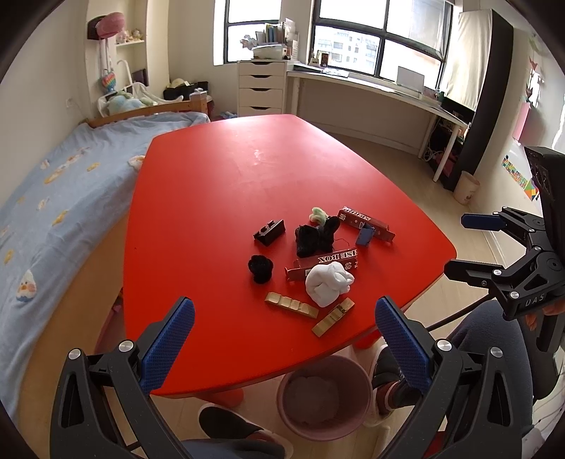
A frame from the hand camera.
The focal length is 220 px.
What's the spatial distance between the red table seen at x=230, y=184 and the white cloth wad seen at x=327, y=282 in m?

0.266

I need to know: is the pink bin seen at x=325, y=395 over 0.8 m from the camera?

nope

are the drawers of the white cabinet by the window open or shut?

the drawers are shut.

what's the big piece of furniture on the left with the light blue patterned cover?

a bed

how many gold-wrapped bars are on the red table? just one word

two

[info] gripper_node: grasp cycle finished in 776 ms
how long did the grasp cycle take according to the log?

the grasp cycle took 776 ms.

